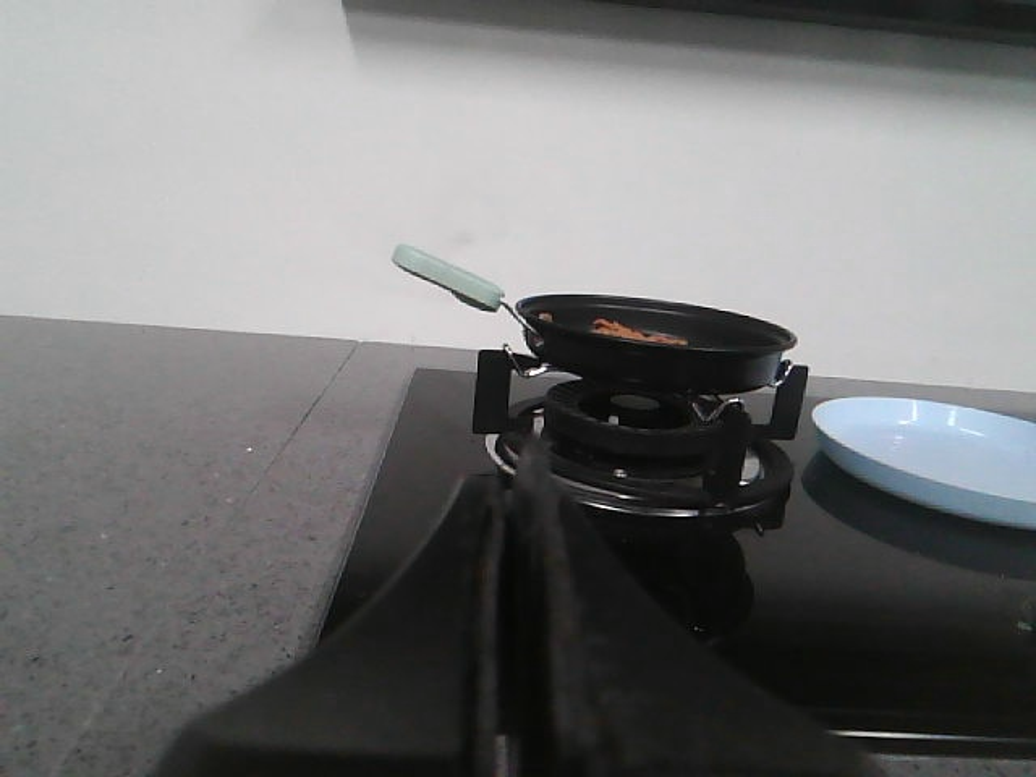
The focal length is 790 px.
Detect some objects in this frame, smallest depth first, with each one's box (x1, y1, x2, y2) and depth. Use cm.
black frying pan: [393, 246, 796, 393], 40.1 cm
brown food piece: [592, 319, 688, 346], 52.6 cm
light blue plate: [813, 397, 1036, 529], 53.2 cm

